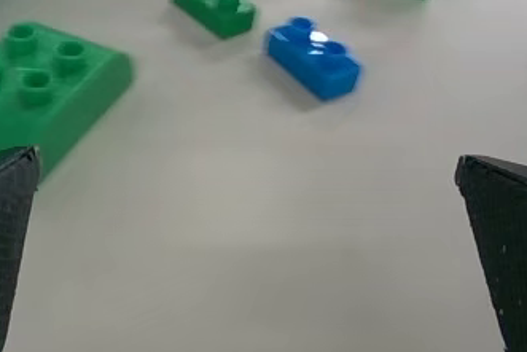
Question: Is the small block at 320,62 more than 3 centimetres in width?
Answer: no

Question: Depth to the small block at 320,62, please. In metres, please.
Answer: 0.197 metres

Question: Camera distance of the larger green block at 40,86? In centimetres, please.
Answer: 16.1 centimetres

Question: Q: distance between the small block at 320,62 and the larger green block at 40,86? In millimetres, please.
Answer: 87 millimetres

